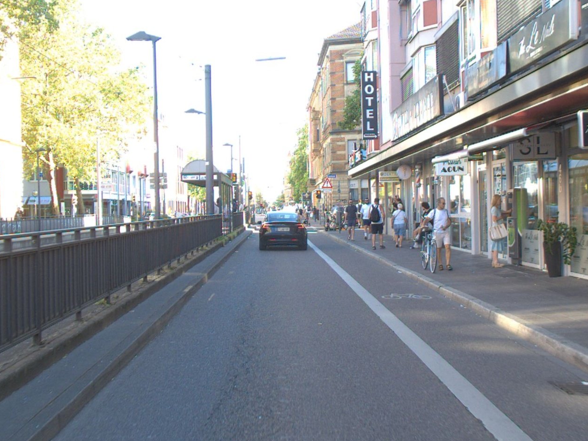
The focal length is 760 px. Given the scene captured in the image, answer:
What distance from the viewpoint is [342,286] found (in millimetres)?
14984

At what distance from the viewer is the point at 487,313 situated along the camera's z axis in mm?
11313

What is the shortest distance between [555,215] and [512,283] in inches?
69.3

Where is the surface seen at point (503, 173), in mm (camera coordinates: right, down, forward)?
(5085, -1089, 18349)

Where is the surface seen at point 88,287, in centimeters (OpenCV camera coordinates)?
(-229, 71, 843)

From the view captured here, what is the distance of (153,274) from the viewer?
42.5 ft

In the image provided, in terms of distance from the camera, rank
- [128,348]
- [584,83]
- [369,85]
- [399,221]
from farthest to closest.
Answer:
1. [369,85]
2. [399,221]
3. [584,83]
4. [128,348]

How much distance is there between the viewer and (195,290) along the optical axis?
13685 mm

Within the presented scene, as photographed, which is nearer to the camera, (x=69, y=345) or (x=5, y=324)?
(x=5, y=324)

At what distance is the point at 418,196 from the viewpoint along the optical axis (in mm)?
29746

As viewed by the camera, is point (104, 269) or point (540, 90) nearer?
point (104, 269)

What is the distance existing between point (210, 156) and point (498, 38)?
13087 millimetres

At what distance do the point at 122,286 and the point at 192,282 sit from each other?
158 inches

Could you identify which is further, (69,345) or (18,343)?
(69,345)

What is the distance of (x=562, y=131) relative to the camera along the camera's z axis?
48.1 feet

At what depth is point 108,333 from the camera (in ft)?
27.7

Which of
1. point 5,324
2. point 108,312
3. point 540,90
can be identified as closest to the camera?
point 5,324

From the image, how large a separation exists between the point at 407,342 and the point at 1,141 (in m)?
47.3

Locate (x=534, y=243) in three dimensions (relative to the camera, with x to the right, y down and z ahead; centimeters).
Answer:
(529, 47, 1668)

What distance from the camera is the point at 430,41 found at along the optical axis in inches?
996

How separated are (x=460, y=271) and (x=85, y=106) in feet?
166

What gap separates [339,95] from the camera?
2898 inches

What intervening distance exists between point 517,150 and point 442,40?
32.8ft
